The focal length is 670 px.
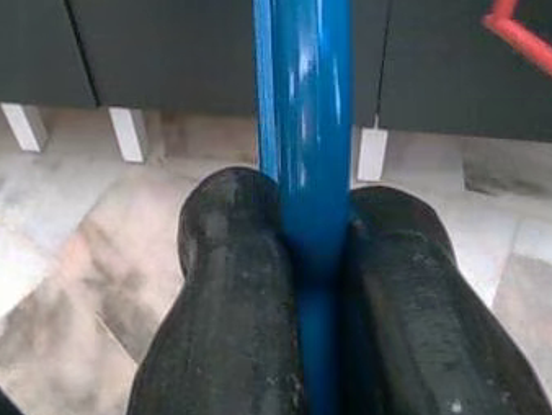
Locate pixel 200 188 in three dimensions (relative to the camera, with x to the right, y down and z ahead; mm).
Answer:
(-10, -2, 88)

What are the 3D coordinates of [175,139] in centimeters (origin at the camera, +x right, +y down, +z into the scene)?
(-17.9, -12.0, 118.6)

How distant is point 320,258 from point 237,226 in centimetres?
1.1

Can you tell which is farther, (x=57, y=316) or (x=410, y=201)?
(x=57, y=316)

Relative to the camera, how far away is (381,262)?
0.073 meters

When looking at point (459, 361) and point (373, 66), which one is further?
point (373, 66)

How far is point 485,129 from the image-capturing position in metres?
0.855

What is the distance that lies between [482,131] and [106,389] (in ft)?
1.972

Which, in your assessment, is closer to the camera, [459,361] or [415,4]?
[459,361]

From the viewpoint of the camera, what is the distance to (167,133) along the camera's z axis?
3.935 feet

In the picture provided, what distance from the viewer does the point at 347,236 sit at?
81 mm

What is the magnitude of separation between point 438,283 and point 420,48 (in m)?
0.744

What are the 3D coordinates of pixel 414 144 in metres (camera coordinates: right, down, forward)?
(0.240, -0.108, 1.158)

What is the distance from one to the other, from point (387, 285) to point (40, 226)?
1.080 m

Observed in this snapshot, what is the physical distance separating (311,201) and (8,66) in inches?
36.18

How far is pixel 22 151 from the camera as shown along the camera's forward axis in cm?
118.5

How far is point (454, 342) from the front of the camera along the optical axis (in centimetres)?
6.3

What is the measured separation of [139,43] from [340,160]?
81.1cm

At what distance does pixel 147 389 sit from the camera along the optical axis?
0.061 m

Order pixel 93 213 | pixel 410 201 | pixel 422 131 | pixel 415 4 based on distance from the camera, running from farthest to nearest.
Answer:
pixel 93 213
pixel 422 131
pixel 415 4
pixel 410 201

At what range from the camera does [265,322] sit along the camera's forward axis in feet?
0.210

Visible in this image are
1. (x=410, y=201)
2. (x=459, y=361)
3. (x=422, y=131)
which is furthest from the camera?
(x=422, y=131)

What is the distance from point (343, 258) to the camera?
0.264 ft
